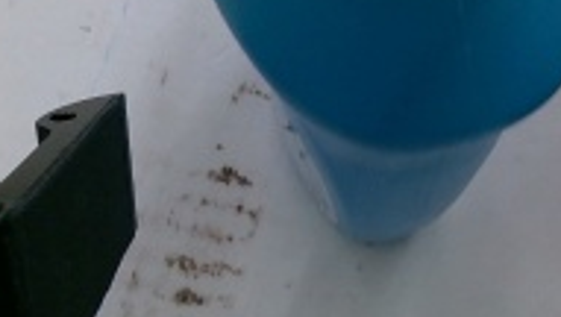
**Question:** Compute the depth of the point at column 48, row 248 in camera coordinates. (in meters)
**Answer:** 0.081

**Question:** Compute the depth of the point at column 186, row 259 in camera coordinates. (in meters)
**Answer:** 0.236

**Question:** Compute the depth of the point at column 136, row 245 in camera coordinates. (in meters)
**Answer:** 0.238

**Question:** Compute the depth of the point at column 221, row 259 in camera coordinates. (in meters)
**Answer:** 0.234

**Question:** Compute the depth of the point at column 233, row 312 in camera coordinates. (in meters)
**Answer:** 0.230

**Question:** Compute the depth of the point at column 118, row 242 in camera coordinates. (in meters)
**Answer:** 0.111

